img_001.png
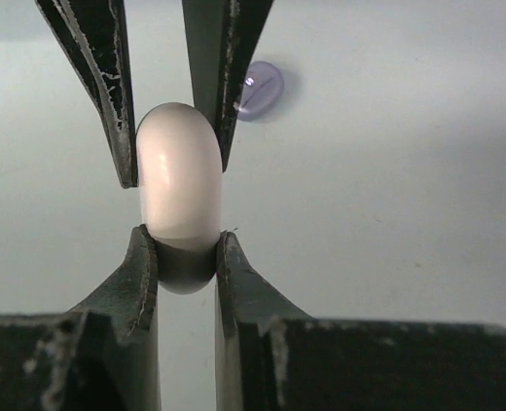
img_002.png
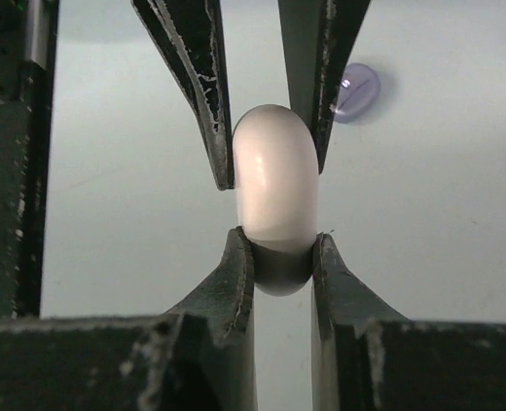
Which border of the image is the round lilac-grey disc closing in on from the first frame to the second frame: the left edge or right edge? right edge
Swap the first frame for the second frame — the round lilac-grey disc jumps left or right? right
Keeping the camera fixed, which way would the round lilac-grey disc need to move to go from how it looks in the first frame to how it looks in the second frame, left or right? right
